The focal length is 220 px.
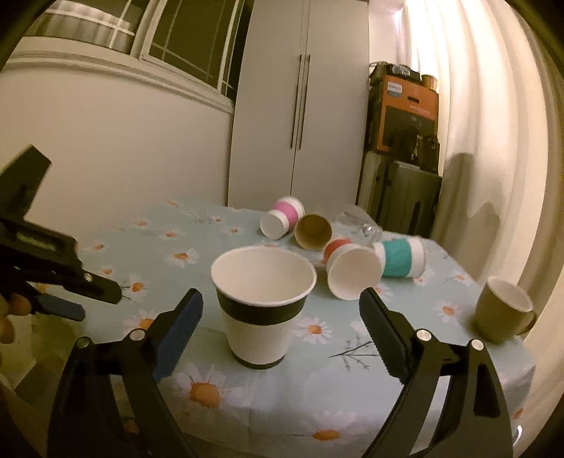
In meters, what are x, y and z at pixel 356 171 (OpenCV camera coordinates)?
(0.577, -0.465, 1.494)

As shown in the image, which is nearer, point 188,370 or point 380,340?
point 380,340

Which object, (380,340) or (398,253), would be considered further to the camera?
(398,253)

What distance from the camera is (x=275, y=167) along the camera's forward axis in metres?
1.586

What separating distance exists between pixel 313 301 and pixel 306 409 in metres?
0.149

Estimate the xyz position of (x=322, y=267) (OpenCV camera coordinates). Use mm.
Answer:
(71, 55, 348)

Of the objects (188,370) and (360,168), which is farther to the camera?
(360,168)

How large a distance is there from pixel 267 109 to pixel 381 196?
1035mm

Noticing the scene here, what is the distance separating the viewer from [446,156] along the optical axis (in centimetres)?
86.9

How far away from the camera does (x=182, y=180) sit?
1102mm

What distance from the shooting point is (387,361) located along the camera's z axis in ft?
0.234

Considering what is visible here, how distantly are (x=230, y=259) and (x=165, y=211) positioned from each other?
18.12 inches

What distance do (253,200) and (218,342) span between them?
157.1 centimetres

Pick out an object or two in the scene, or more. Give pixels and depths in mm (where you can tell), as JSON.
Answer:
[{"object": "olive mug", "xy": [504, 310]}, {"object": "daisy tablecloth", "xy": [165, 243], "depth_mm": 362}, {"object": "black band", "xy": [261, 311]}, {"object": "clear glass", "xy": [359, 226]}]

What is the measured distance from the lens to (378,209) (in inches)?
47.21

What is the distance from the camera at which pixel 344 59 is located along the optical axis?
3.917 feet

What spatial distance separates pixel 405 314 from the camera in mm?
239

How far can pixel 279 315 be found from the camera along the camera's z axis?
5.05 inches
